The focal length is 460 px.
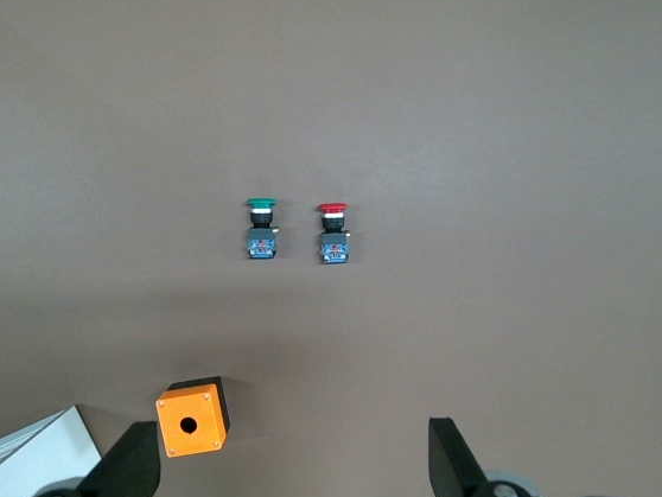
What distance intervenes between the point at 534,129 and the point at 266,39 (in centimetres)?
37.7

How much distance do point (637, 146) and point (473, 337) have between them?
1.117ft

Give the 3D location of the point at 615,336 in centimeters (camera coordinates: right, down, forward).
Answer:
(40.1, 12.4, 64.5)

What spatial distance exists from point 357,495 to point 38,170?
0.641 meters

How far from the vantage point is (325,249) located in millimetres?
601

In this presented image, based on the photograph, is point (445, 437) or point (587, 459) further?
point (587, 459)

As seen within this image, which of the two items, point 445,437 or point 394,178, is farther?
point 394,178

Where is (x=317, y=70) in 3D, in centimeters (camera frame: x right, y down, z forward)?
(-1.8, -23.6, 61.3)

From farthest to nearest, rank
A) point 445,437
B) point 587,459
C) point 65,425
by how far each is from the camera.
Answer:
point 587,459
point 65,425
point 445,437

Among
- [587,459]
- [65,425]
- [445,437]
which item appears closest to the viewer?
[445,437]

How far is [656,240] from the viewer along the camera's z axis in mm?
636

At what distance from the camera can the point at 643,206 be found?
63.2cm

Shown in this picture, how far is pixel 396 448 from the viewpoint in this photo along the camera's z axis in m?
0.653

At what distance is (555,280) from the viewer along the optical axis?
2.094 feet

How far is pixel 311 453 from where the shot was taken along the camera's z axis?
652 mm

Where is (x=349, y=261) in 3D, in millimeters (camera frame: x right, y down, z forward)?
(25, 18, 633)

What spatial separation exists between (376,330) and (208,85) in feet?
1.319

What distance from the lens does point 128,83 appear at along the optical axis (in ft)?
2.002

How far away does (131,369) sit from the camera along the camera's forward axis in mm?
639

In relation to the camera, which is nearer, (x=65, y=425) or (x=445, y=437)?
(x=445, y=437)

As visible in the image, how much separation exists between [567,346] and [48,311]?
2.405 ft

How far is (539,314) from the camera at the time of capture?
64.2 cm

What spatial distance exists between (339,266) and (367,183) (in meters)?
0.119
